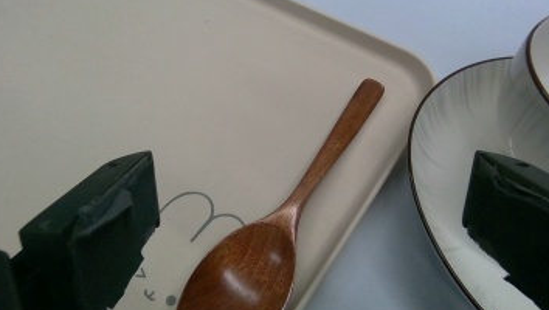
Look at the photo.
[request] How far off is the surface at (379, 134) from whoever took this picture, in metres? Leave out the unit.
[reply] 0.205
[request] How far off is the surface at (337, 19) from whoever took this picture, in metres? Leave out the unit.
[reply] 0.251
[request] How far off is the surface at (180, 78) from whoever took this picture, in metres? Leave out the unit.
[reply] 0.233
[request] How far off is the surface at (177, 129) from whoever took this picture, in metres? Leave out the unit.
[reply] 0.210
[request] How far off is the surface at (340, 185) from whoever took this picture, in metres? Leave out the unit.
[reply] 0.187
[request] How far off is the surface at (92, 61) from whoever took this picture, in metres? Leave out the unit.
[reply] 0.244
